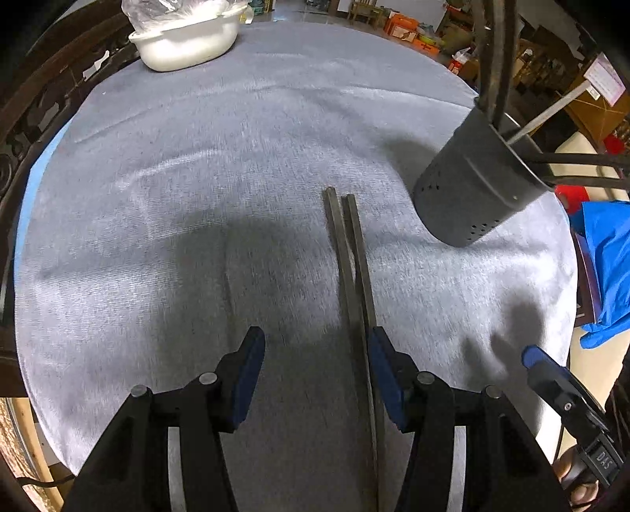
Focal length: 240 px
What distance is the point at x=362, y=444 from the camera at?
11.8cm
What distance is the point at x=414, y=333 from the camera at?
14.6cm
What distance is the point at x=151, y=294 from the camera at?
12.6cm
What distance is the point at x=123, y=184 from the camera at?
14.5cm
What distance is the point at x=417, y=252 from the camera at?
16.6cm
